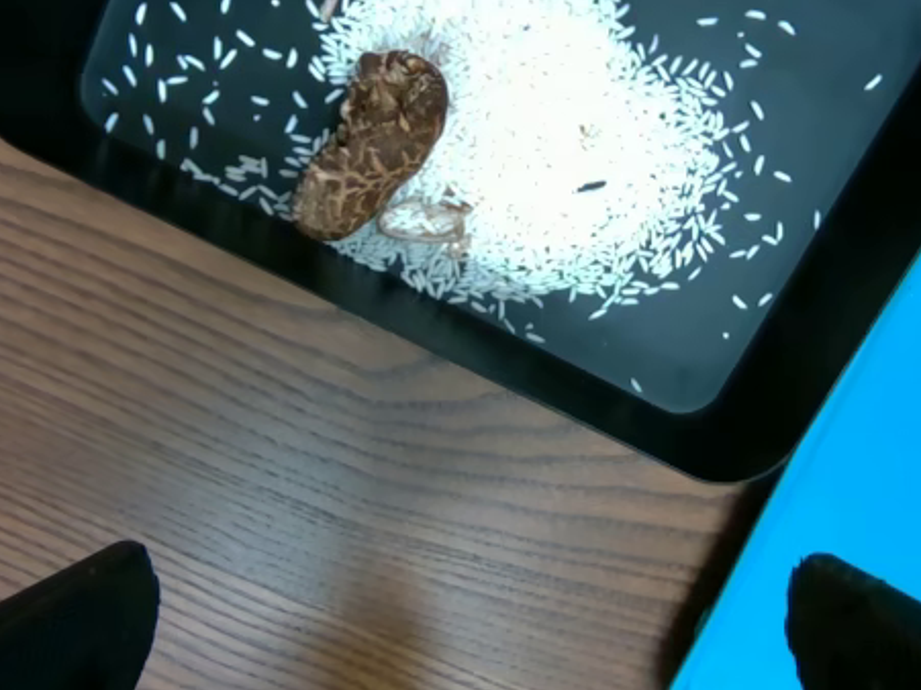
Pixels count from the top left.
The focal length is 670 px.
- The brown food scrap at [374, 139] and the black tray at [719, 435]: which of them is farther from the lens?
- the black tray
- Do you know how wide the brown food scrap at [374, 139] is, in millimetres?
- 27 millimetres
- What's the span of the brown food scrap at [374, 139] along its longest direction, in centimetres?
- 6.1 centimetres
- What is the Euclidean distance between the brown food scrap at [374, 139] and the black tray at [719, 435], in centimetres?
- 15.8 centimetres
